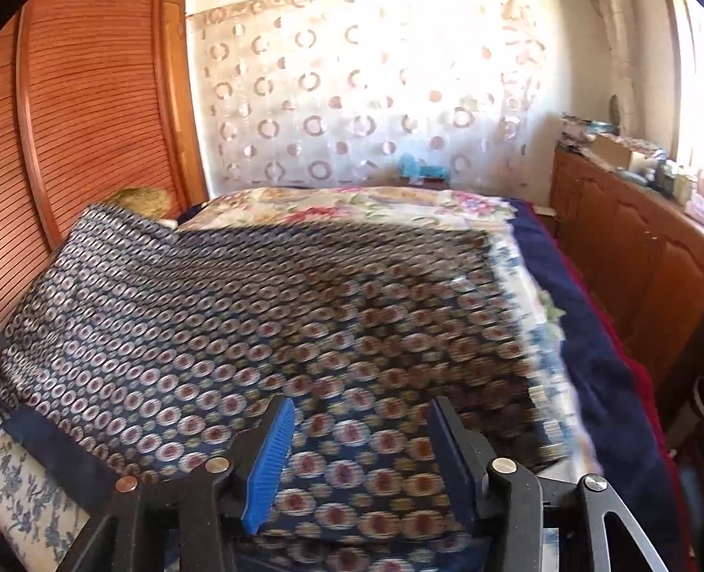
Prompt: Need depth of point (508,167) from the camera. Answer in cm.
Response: It's roughly 179.0cm from the lens.

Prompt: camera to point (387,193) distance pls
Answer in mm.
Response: It's 1365mm away.

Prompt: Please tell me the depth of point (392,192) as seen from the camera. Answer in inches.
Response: Maybe 54.1in.

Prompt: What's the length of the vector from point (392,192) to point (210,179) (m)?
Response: Estimated: 1.522m.

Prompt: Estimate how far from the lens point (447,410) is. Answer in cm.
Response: Somewhere near 9.9cm.

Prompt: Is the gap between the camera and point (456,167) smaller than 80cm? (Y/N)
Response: N

